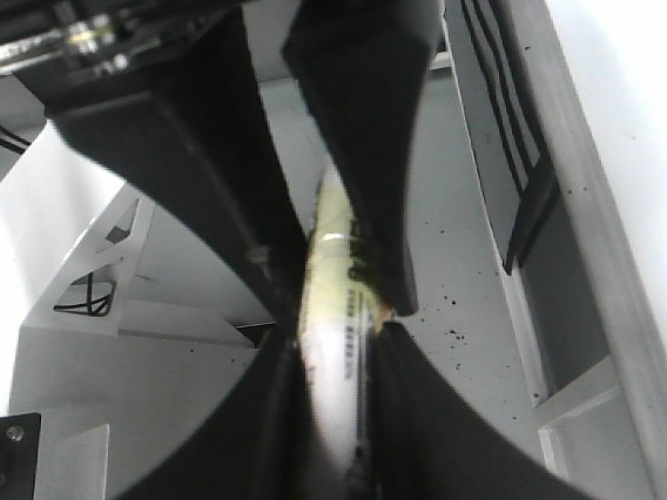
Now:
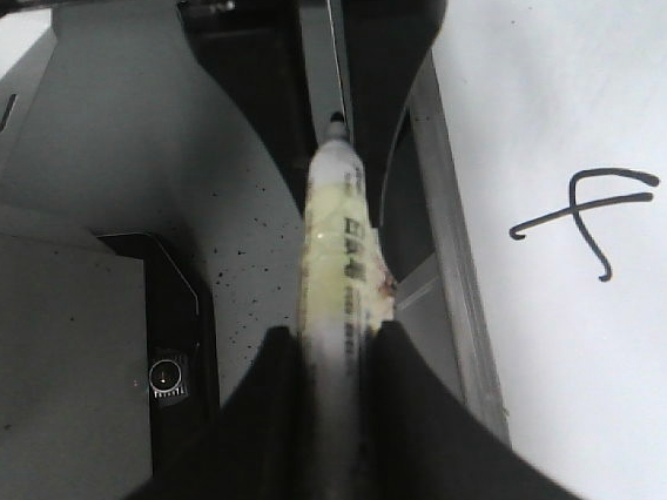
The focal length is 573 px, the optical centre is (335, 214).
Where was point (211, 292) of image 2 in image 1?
hidden
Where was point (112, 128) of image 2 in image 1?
hidden
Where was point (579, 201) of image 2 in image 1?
out of view
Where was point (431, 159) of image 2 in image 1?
[596, 240]
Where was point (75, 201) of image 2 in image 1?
[218, 292]
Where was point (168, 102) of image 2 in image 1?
[301, 189]
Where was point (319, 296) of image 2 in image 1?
moved
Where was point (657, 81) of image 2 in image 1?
out of view
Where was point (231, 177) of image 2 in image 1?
hidden
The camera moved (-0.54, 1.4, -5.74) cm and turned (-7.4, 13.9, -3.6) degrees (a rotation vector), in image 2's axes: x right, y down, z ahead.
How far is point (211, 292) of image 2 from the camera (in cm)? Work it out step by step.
Same point in image 1: hidden, so can't triangulate
Estimated depth ≈ 113.9 cm
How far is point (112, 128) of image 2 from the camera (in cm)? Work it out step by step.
Same point in image 1: hidden, so can't triangulate
Estimated depth ≈ 123.3 cm
